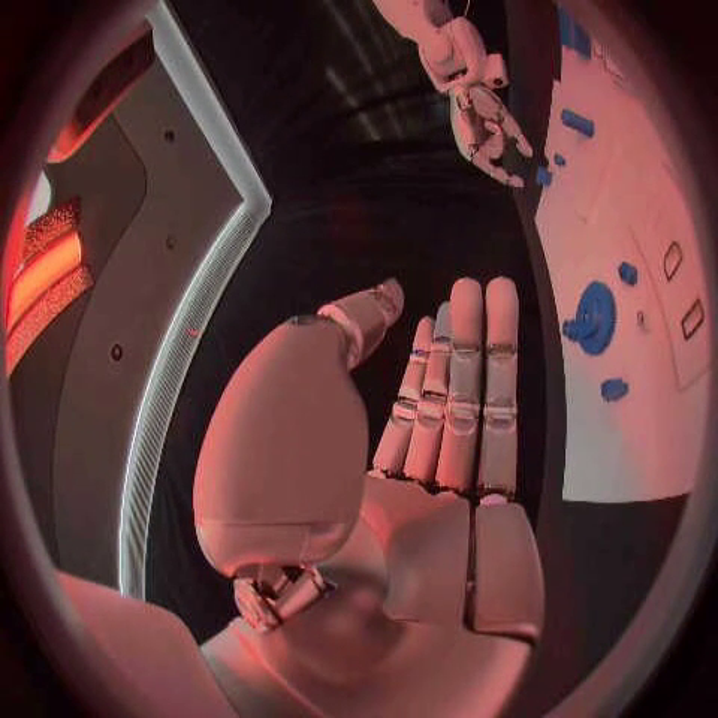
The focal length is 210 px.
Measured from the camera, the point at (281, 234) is 112.1 centimeters away.
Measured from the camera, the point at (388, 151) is 104.1 centimeters away.
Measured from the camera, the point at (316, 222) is 105.0 centimeters away.
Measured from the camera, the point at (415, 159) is 99.7 centimeters away.
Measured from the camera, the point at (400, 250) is 78.0 centimeters away.
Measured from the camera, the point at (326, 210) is 106.4 centimeters away.
